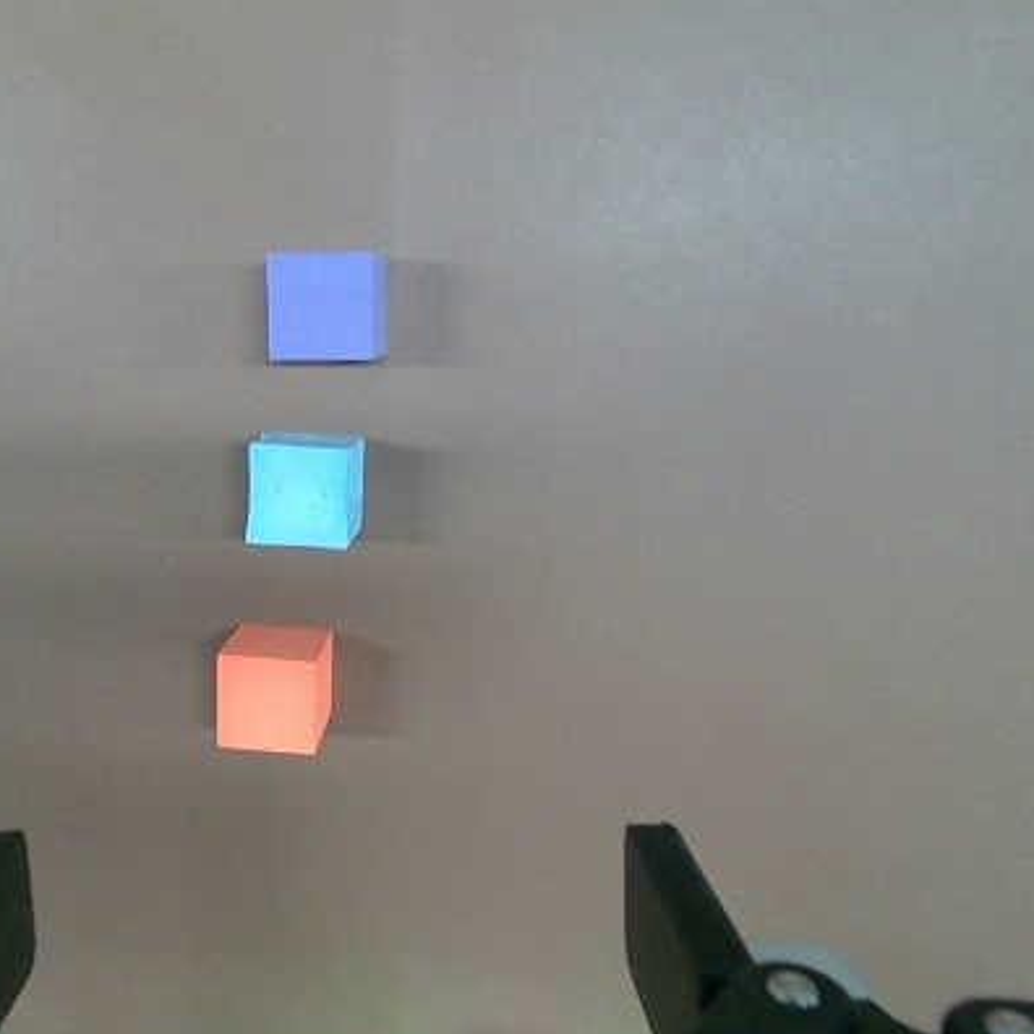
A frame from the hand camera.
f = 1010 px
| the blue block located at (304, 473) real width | 3 in. |
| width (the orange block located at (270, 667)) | 3 in. |
